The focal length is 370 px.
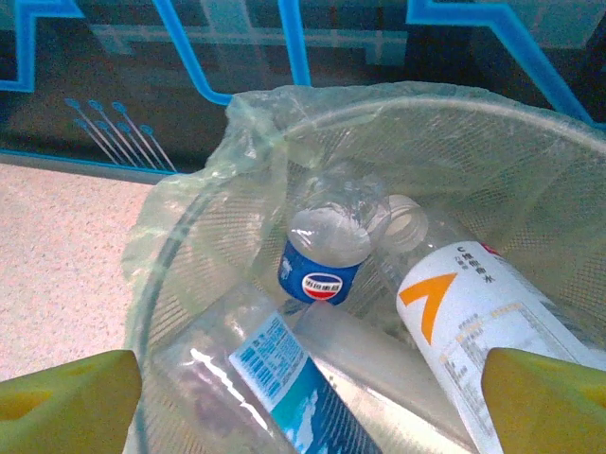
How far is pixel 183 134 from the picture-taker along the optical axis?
19.45 inches

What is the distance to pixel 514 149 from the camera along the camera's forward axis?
219 mm

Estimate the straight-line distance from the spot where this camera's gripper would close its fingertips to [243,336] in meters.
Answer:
0.07

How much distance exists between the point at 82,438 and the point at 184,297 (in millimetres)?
122

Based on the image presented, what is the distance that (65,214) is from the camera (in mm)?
566

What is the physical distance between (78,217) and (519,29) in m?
0.59

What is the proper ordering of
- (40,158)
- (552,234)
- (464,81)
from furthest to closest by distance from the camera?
(40,158), (464,81), (552,234)

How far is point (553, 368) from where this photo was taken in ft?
0.25

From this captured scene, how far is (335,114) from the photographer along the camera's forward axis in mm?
216

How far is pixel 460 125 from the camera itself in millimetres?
224

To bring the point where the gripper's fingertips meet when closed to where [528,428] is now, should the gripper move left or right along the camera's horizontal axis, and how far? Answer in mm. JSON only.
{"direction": "right", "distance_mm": 45}

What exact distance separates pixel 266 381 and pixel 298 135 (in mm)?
135

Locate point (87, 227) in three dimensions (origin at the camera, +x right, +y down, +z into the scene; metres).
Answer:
(-0.324, -0.005, 0.550)

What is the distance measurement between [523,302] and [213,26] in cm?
32.8

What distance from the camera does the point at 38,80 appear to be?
46.0cm

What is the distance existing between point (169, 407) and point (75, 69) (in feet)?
1.41

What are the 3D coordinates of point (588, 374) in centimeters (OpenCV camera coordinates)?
(5.7, 2.9, 7.4)

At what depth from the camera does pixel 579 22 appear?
0.26 m

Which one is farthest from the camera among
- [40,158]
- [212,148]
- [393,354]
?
[40,158]

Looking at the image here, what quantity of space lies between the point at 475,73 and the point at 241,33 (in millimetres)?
208

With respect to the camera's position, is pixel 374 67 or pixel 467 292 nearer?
pixel 467 292

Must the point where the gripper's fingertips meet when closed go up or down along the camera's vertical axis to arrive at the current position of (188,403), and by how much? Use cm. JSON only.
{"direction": "down", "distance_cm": 4.0}

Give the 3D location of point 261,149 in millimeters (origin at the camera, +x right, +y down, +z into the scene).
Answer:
(-24, -45, 207)

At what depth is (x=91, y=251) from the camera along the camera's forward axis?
0.53 metres

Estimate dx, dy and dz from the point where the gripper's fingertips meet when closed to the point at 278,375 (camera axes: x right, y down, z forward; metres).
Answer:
(-0.012, 0.027, 0.064)

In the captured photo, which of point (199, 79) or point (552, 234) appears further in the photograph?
point (199, 79)
